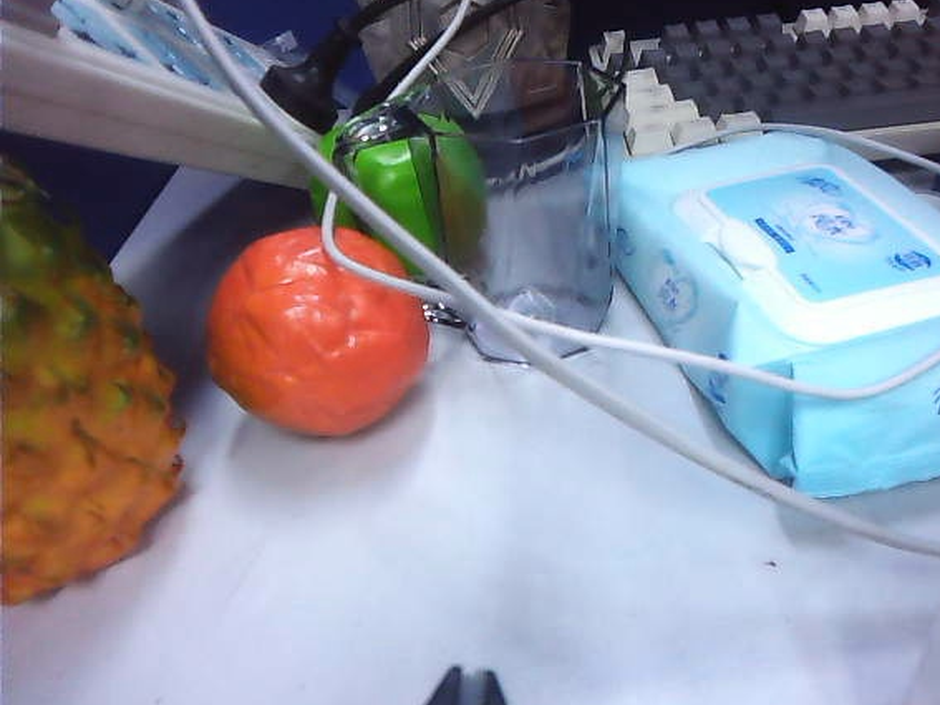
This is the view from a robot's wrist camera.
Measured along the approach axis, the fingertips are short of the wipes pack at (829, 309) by 17.8 cm.
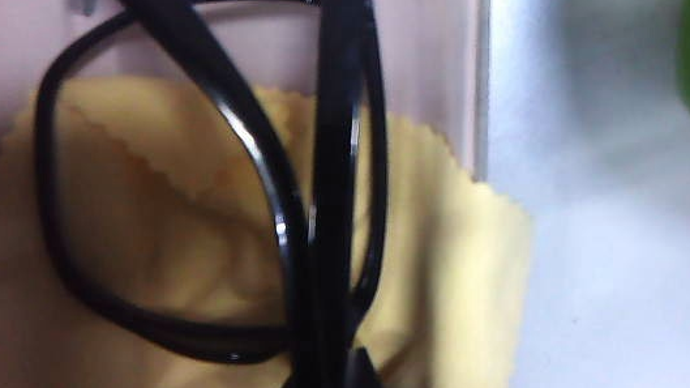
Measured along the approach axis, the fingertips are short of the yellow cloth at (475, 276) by 1.7 cm.
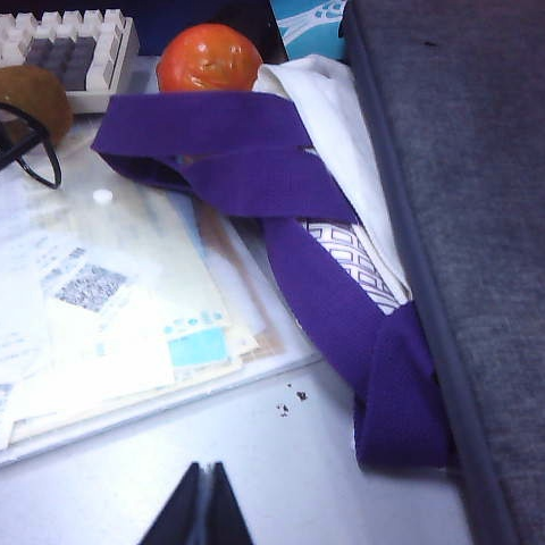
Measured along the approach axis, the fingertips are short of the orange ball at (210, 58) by 31.9 cm.
